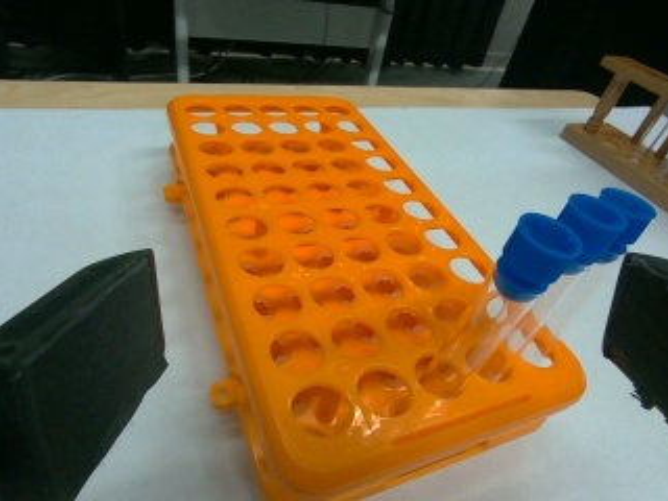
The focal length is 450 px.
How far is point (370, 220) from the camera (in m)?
0.218
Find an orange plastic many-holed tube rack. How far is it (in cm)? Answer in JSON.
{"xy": [345, 266], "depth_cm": 19.0}
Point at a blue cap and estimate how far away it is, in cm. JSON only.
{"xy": [541, 249], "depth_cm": 10.7}
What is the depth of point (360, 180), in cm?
24.4
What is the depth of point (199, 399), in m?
0.185
